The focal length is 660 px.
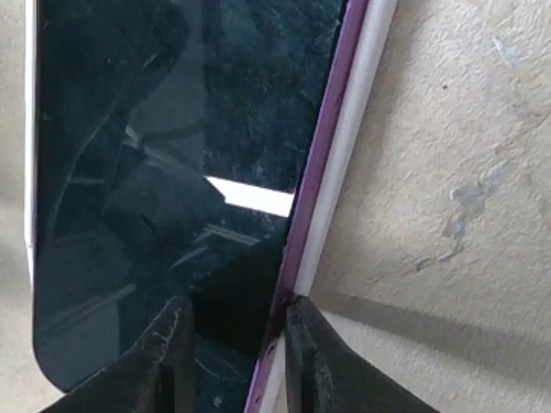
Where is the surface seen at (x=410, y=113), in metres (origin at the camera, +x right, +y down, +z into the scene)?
(0.025, -0.017, 0.126)

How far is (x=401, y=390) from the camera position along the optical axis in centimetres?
9.1

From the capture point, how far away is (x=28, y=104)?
0.156 m

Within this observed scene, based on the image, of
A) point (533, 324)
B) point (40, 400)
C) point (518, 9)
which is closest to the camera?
point (518, 9)

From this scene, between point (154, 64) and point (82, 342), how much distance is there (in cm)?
8.4

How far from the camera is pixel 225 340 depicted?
0.152 meters

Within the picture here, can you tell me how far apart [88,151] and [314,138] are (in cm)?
5.7

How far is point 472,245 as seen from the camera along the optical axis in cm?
13.0

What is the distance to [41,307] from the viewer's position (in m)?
0.182

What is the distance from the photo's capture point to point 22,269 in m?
0.207

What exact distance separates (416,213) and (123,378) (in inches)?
2.69

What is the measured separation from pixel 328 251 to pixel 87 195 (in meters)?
0.059

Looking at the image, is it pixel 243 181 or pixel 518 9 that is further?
pixel 243 181

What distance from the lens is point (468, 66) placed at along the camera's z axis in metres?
0.118

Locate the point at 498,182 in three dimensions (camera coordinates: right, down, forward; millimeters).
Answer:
(41, -4, 123)

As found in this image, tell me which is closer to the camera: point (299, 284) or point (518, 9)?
point (518, 9)

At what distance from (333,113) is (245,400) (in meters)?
0.073

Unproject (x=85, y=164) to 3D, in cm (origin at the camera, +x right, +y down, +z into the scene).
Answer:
(-4.5, -1.0, 15.4)

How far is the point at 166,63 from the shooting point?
0.134 metres

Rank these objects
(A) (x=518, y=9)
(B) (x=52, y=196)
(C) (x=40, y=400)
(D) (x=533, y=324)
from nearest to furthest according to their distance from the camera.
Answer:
(A) (x=518, y=9), (D) (x=533, y=324), (B) (x=52, y=196), (C) (x=40, y=400)

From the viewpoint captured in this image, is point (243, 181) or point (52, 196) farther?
point (52, 196)

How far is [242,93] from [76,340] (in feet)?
0.301

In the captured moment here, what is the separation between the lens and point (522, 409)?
139 millimetres
